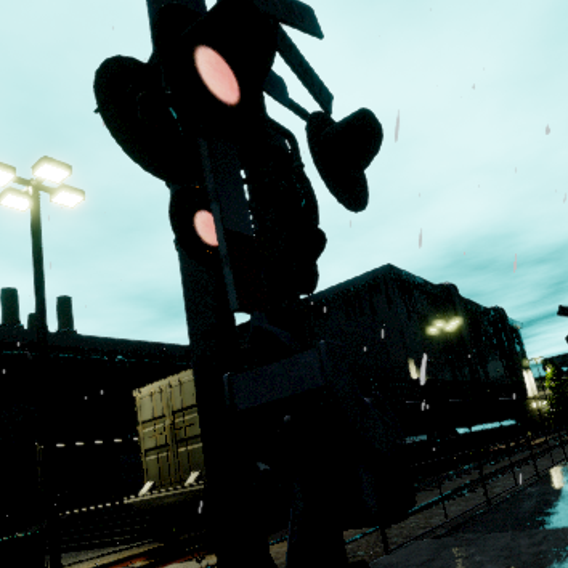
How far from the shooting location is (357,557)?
21.5 ft

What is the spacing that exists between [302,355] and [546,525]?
6.76 m

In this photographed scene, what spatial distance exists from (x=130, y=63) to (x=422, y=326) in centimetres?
4399

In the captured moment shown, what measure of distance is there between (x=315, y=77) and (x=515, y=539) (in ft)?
18.5

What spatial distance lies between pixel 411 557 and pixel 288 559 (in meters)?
3.98

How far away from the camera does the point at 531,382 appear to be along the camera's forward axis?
224ft

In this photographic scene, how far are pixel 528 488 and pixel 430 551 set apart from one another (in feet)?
21.4

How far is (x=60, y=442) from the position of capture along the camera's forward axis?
90.5 ft

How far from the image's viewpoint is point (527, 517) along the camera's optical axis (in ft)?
25.8

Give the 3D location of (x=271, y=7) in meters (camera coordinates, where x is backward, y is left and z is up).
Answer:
(-3.98, 0.05, 1.97)

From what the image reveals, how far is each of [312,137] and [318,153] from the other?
113 mm

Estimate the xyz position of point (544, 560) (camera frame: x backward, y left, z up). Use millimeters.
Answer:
(-4597, -2619, -2777)

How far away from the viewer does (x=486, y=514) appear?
8885 mm

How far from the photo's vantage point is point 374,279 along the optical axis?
4168 cm

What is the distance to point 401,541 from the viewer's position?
7154 millimetres

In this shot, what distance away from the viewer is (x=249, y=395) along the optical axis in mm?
2896

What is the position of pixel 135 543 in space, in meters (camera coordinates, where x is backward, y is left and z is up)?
(-17.82, 5.07, -9.12)

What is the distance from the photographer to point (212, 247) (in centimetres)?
414
